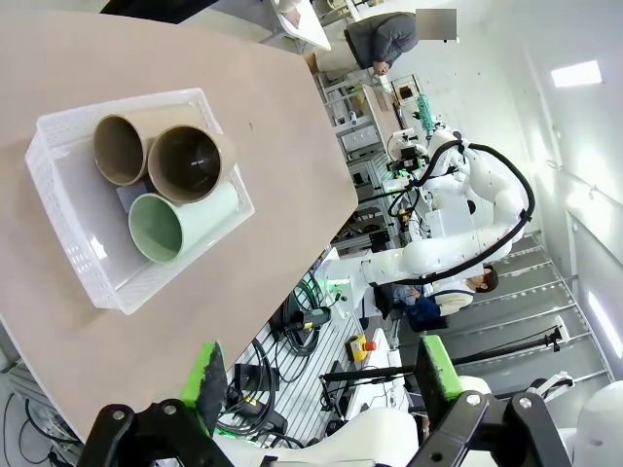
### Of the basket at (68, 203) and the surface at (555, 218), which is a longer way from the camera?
the surface at (555, 218)

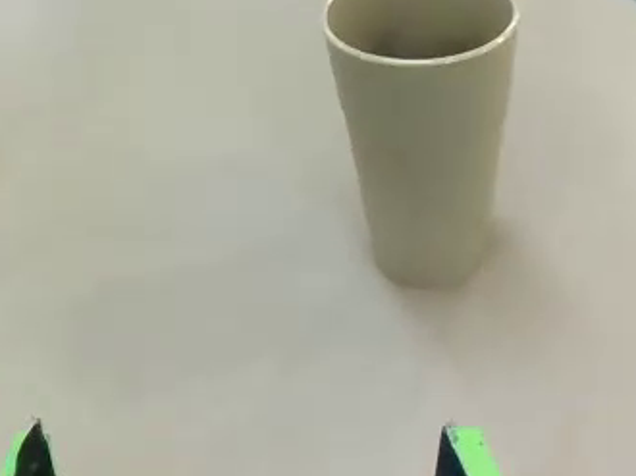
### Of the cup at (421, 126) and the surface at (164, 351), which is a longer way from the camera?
the surface at (164, 351)

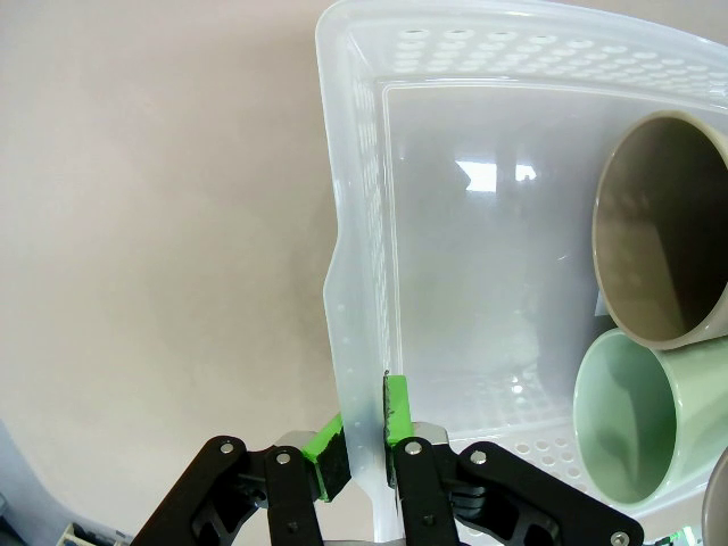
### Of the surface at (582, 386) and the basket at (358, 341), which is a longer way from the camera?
the surface at (582, 386)

